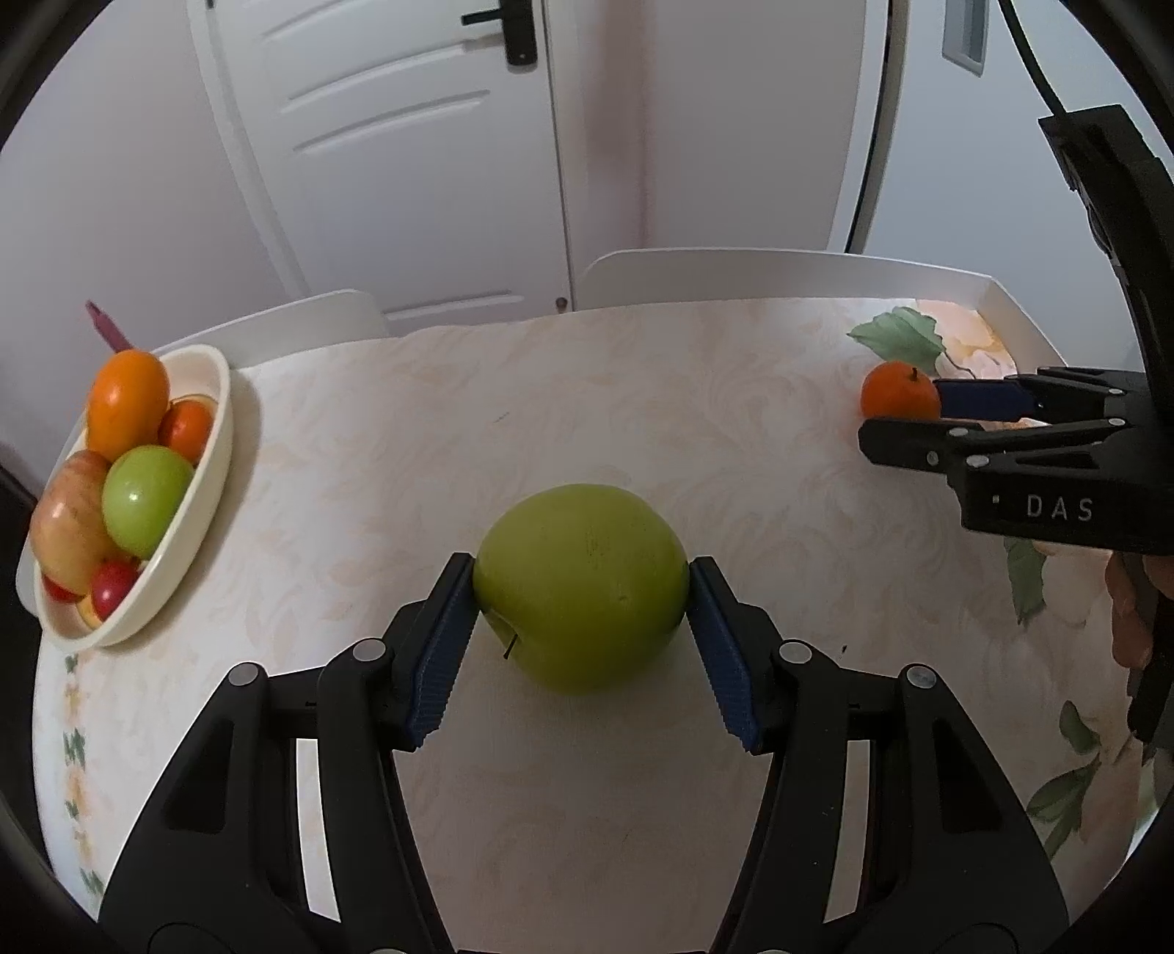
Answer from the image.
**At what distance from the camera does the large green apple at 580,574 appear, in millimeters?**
91 millimeters

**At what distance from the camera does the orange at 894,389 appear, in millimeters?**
150 millimeters

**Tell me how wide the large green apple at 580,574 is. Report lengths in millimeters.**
48 millimeters

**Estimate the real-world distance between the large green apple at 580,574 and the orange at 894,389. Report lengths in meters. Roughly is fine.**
0.15 meters

